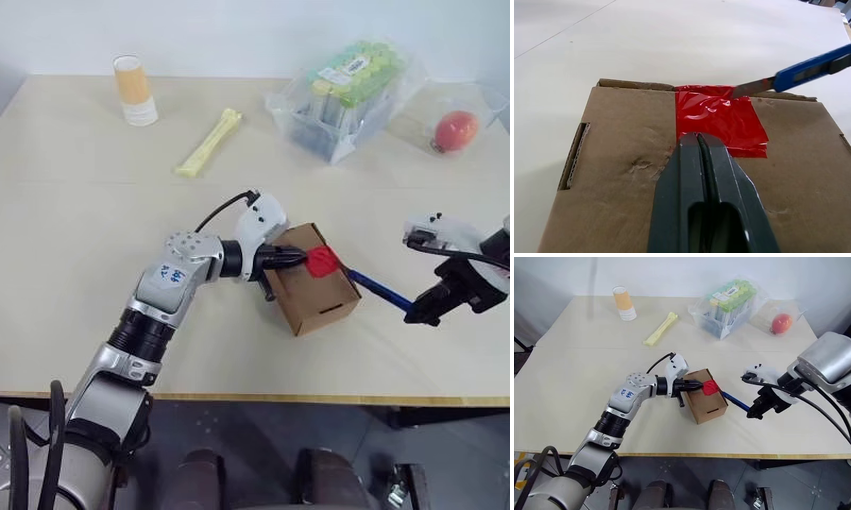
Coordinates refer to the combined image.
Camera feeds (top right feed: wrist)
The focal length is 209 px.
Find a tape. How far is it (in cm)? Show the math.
Location: (722, 119)
Opposite edges: (676, 120), (760, 122)
Apparent span = sqrt((760 - 676)^2 + (122 - 120)^2) = 84 px
Actual span: about 5.2 cm
Depth = focal length * actual span / apparent span = 209 * 5.2 / 84 = 12.9 cm
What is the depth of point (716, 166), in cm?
6.7
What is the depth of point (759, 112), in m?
0.133
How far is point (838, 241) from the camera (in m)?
0.088
